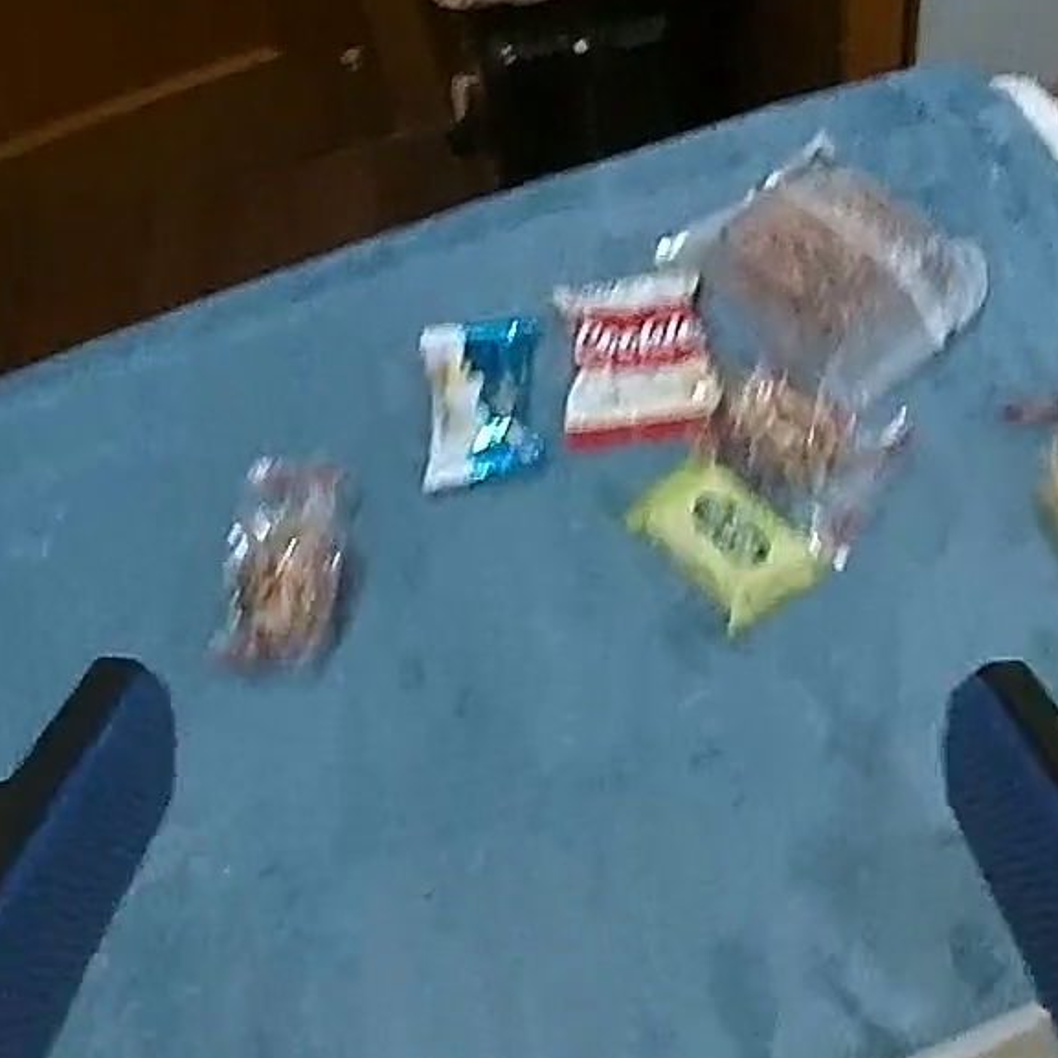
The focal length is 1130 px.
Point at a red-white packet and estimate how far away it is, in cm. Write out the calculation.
Position in the image: (638, 357)
Opposite edges: (568, 365), (709, 352)
Size in the image = √((709 − 568)² + (365 − 352)²) = 142 px
Actual size ≈ 6.2 cm
Depth = focal length × actual size / size in the image = 1130 × 6.2 / 142 = 49.3 cm
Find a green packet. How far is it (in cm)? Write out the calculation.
Position in the image: (722, 537)
Opposite edges: (669, 474), (789, 601)
Size in the image = √((789 − 669)² + (601 − 474)²) = 175 px
Actual size ≈ 7.1 cm
Depth = focal length × actual size / size in the image = 1130 × 7.1 / 175 = 45.8 cm
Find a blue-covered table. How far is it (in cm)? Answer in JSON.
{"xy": [478, 840], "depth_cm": 39.3}
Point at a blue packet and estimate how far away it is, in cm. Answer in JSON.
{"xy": [478, 397], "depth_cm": 48.9}
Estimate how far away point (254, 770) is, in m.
0.420
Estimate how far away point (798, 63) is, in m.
0.994
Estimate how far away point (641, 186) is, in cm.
57.1
